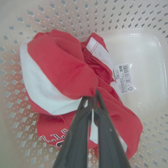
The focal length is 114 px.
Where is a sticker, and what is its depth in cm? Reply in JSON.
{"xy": [124, 78], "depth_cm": 25.1}
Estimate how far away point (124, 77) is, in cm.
25.0
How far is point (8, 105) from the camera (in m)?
0.127
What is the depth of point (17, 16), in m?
0.123
